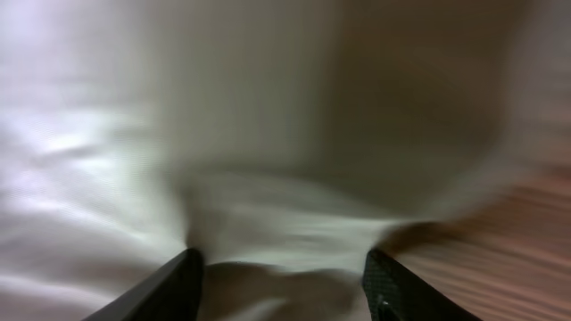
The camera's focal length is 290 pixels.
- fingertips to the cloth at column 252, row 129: 0.045 meters.
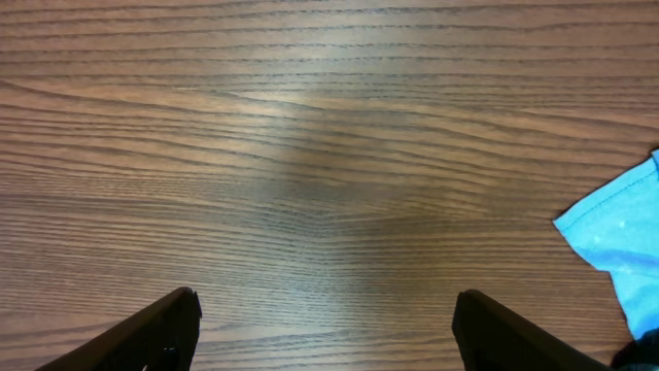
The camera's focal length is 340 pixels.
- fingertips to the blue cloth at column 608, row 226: 0.228 meters.
